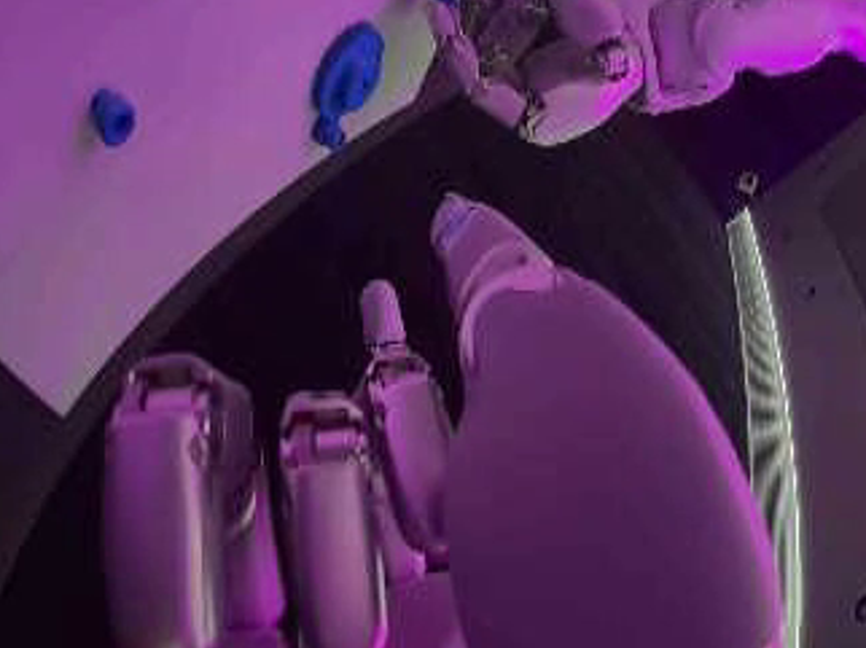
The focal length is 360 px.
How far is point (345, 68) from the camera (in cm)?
19.8
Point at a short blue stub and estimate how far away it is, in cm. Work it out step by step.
Position in the image: (345, 76)
Edge pixels: (315, 139), (372, 26)
Size in pixels = sqrt((372 - 315)^2 + (139 - 26)^2) = 127 px
True size: about 7.7 cm
Depth = focal length * true size / size in pixels = 360 * 7.7 / 127 = 21.8 cm
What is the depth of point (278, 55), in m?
0.152
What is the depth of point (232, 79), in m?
0.135
